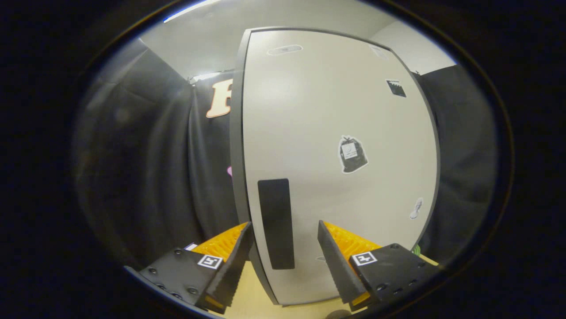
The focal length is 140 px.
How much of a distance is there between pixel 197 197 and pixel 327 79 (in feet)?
2.444

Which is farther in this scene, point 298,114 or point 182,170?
point 182,170

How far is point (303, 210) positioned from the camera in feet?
0.548

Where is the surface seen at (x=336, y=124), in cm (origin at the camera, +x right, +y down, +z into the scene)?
(6.3, -5.9, 17.1)

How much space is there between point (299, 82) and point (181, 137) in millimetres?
735

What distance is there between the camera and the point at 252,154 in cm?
16.8

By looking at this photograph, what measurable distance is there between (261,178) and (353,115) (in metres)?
0.153

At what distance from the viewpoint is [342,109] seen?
172 mm

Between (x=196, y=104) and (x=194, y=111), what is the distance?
63 millimetres

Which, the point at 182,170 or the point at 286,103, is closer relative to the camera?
the point at 286,103

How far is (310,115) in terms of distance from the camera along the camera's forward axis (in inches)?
6.72

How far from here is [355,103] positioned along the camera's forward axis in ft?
0.567

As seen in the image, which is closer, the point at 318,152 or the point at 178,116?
the point at 318,152

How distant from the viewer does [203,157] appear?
2.066 ft

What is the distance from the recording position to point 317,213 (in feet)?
0.549

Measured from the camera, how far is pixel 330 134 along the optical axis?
17.1 centimetres

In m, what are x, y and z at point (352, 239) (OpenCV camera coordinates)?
(0.053, 0.070, 0.095)

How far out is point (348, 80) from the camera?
0.571 feet

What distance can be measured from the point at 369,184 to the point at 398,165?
6.4cm

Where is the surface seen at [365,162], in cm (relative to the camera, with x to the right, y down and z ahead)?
(10.2, -0.4, 17.1)

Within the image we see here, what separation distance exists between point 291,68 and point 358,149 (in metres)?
0.169
